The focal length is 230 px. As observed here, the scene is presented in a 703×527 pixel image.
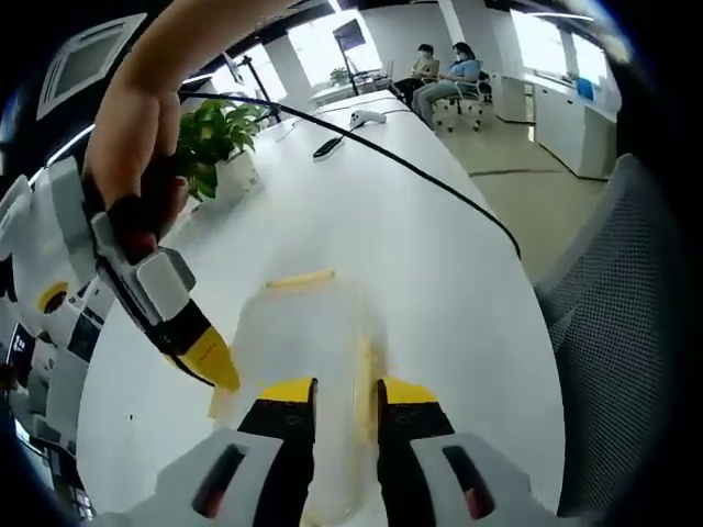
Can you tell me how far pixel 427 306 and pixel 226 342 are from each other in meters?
0.246

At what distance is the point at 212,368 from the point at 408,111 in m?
0.900

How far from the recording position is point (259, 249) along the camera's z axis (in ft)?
1.200

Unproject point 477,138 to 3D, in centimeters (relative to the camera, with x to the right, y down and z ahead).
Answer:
(150.2, -154.5, 206.9)

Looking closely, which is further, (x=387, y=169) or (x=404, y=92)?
(x=404, y=92)

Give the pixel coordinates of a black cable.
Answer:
(419, 170)

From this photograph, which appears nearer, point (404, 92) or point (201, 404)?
point (201, 404)

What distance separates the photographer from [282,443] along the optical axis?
0.185ft

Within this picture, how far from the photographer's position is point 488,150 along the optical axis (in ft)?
6.060

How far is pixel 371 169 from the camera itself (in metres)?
0.427

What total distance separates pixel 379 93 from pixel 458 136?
1616 mm

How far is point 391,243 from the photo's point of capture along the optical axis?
282mm

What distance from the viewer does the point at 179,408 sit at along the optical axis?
21.2 centimetres

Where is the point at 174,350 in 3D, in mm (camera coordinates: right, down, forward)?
(-99, 45, 100)

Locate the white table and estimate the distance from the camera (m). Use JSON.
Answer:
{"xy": [439, 253], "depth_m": 0.250}

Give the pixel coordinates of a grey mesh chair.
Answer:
(626, 331)

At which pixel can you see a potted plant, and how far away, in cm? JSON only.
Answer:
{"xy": [214, 142], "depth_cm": 41.5}

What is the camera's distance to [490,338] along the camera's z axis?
17.2cm

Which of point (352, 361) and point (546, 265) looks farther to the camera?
point (546, 265)

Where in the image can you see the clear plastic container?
(313, 331)

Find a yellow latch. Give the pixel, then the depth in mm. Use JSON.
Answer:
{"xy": [301, 279], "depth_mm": 286}

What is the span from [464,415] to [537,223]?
1.614 metres

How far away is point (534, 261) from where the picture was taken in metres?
1.012
